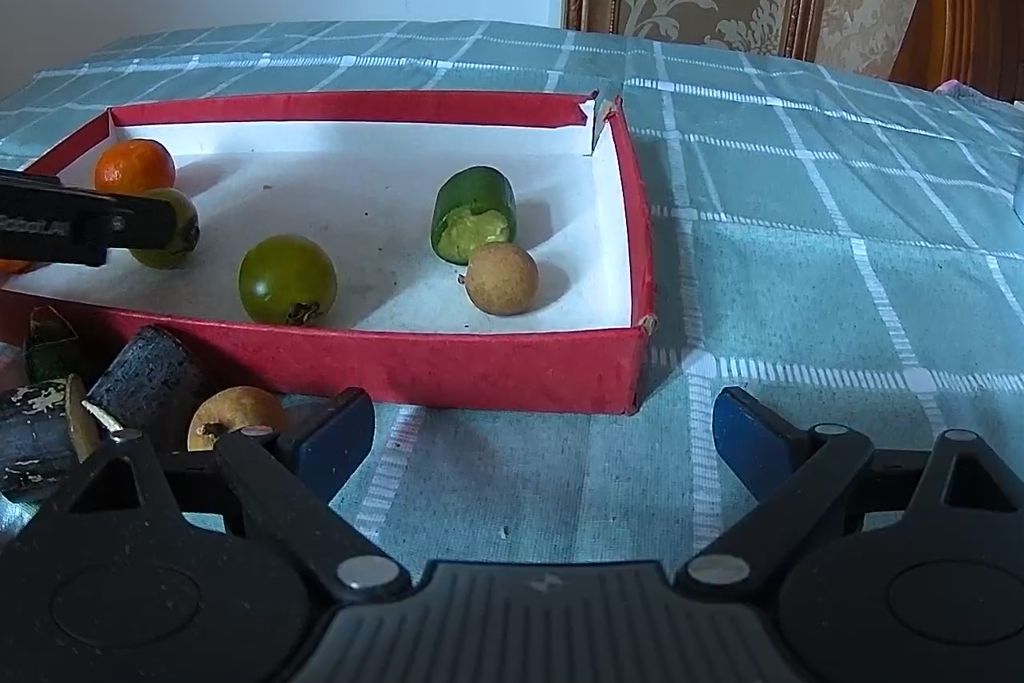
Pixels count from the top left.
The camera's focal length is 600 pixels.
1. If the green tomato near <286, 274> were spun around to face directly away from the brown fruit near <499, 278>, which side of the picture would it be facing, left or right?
Left.
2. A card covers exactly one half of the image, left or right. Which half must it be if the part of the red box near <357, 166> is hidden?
Left.
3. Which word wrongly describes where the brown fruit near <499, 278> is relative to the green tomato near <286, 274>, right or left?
Left.
